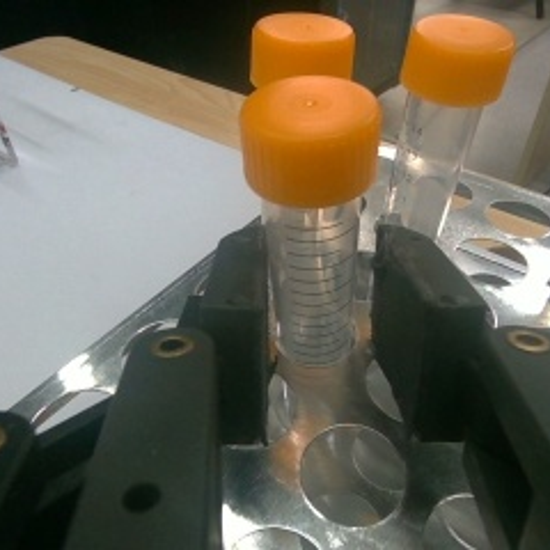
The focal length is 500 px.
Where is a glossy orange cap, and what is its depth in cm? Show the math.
Position in the image: (459, 46)
Edges: (408, 48), (506, 73)
Apparent span = sqrt((506 - 408)^2 + (73 - 48)^2) = 101 px
True span ≈ 2.0 cm
Depth = focal length * true span / apparent span = 500 * 2.0 / 101 = 9.9 cm
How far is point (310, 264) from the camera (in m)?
0.085
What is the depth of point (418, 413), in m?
0.082
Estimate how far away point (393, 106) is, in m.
1.931
